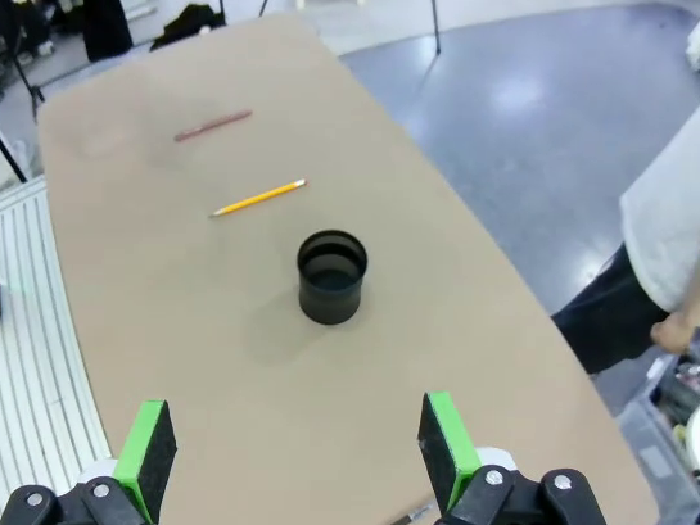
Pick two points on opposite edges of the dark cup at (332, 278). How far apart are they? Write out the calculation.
Real size: about 11.9 cm
Endpoints: (332, 230), (332, 324)
Apparent size = 324 - 230 = 94 px
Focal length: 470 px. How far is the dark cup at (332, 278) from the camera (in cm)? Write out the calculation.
Depth = focal length * real size / apparent size = 470 * 11.9 / 94 = 59.5 cm
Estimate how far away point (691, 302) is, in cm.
57.5
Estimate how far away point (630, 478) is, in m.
0.465
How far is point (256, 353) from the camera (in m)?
0.587
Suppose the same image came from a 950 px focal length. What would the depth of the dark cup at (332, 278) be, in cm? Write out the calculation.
Depth = focal length * real size / apparent size = 950 * 11.9 / 94 = 120.3 cm
